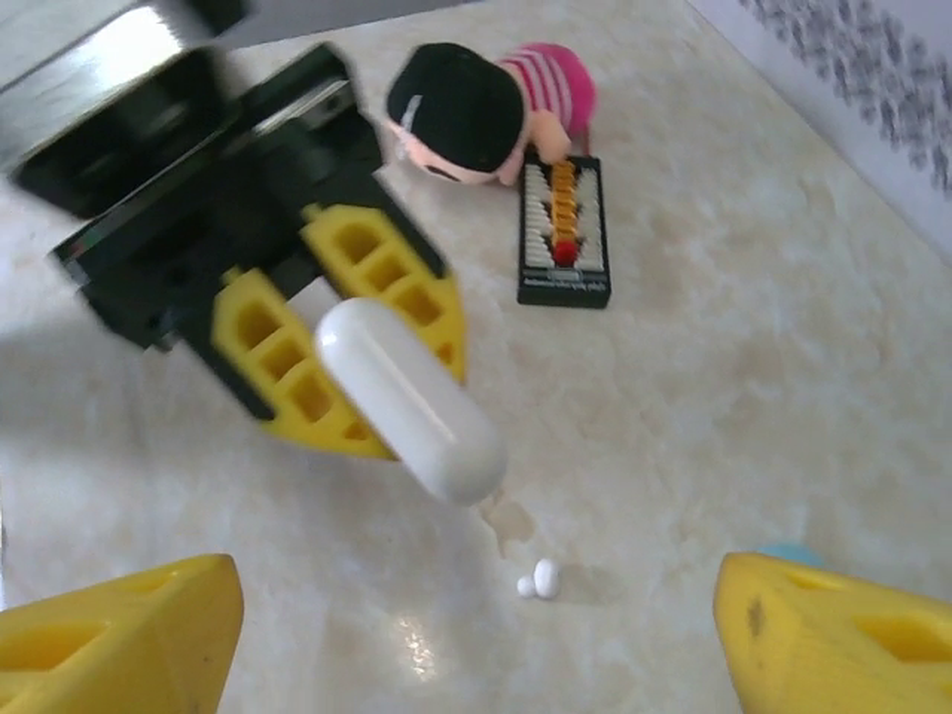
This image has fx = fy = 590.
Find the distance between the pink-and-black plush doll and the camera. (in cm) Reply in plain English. 41.1 cm, roughly.
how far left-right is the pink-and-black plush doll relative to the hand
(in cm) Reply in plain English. Approximately 0.5 cm left.
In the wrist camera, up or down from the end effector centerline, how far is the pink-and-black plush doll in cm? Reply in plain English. 5.3 cm up.
